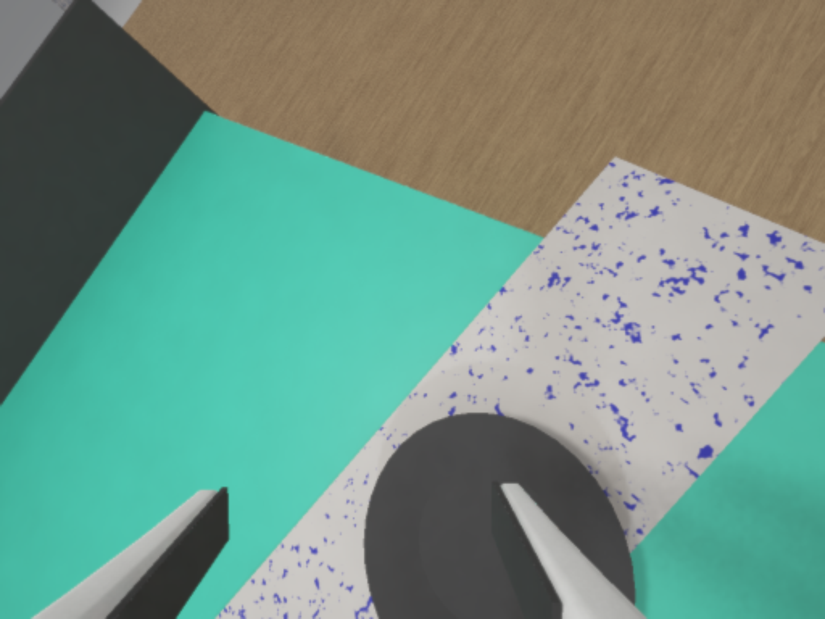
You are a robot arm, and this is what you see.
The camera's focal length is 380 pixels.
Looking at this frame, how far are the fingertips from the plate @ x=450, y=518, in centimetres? Approximately 23.9 centimetres
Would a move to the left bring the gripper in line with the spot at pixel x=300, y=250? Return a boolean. True
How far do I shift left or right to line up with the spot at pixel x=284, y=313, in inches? 5.0 inches to the left
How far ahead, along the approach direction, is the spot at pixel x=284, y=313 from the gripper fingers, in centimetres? Approximately 35.9 centimetres
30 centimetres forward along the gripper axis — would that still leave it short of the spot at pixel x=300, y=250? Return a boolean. True
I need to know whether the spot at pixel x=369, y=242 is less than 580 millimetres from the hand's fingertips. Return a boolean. True
